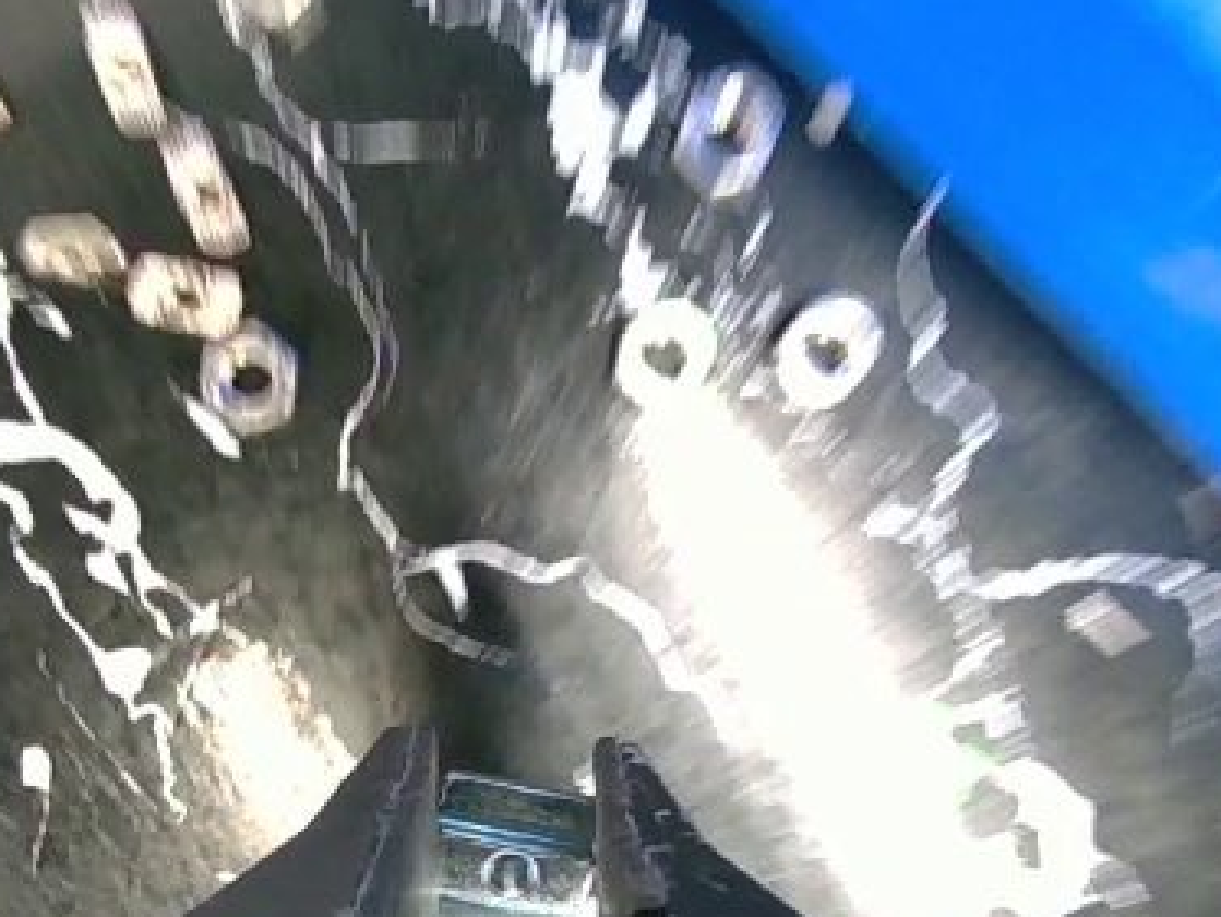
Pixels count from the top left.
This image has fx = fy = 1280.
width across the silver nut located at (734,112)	13 mm
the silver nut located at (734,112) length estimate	19 mm
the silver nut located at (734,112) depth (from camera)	185 mm
